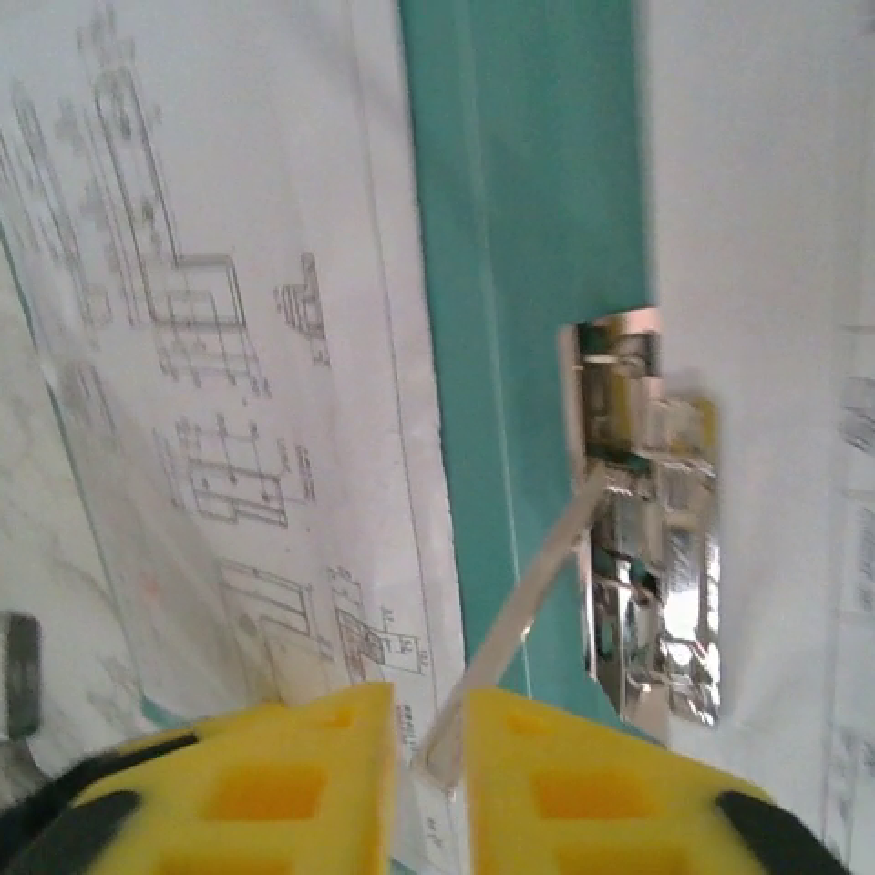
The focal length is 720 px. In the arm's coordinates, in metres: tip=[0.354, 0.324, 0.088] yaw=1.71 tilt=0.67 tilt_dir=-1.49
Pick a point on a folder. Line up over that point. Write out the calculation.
Folder: pixel (527, 219)
Spot straight below the gripper: (660, 510)
Gap right in the picture ≈ -0.034 m
Gap up in the picture ≈ 0.056 m
Picture right, in the arm's axes = (cos(yaw), sin(yaw)) = (cos(1.71), sin(1.71)) = (-0.139, 0.990)
Picture up, in the arm's axes = (-sin(yaw), cos(yaw)) = (-0.990, -0.139)
Move = gap right × picture right + gap up × picture up = -0.034 × (-0.139, 0.990) + 0.056 × (-0.990, -0.139) = (-0.051, -0.041) m
New position = tip + move = (0.354, 0.324) + (-0.051, -0.041) = (0.303, 0.283) m
Distance to move = √((-0.051)² + (-0.041)²) = 0.065 m
Lined up to begin with (within 0.02 m)? 0.065 ≥ 0.02, so no
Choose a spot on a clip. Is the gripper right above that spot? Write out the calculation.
Clip: pixel (664, 602)
Spot straight below the gripper: (660, 510)
Gap right in the picture ≈ 0.003 m
Gap up in the picture ≈ -0.022 m
Picture right, in the arm's axes = (cos(yaw), sin(yaw)) = (cos(1.71), sin(1.71)) = (-0.139, 0.990)
Picture up, in the arm's axes = (-sin(yaw), cos(yaw)) = (-0.990, -0.139)
Move = gap right × picture right + gap up × picture up = 0.003 × (-0.139, 0.990) + (-0.022) × (-0.990, -0.139) = (0.021, 0.006) m
New position = tip + move = (0.354, 0.324) + (0.021, 0.006) = (0.375, 0.330) m
Distance to move = √(0.021² + 0.006²) = 0.022 m
Lined up (within 0.02 m)? 0.022 ≥ 0.02, so no
